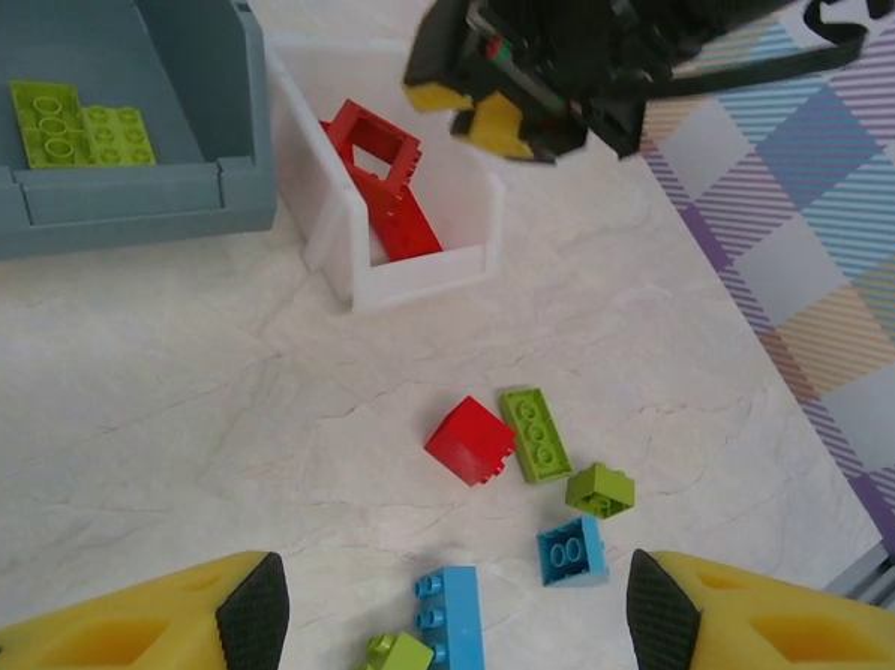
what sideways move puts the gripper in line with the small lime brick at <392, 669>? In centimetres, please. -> 3 centimetres left
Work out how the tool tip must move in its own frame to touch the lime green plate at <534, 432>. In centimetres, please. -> 5 centimetres right, then 15 centimetres down, then 27 centimetres forward
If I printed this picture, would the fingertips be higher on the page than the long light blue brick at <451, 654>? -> yes
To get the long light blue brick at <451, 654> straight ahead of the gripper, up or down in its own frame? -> down
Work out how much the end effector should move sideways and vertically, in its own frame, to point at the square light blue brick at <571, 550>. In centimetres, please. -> 7 centimetres right, then 18 centimetres down
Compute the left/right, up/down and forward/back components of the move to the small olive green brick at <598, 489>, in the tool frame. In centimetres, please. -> 9 centimetres right, then 16 centimetres down, then 23 centimetres forward
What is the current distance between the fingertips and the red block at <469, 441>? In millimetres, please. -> approximately 258 millimetres
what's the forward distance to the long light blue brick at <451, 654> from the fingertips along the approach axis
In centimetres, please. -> approximately 12 centimetres
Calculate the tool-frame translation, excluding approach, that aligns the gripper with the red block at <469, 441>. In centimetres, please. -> 1 centimetre right, then 12 centimetres down
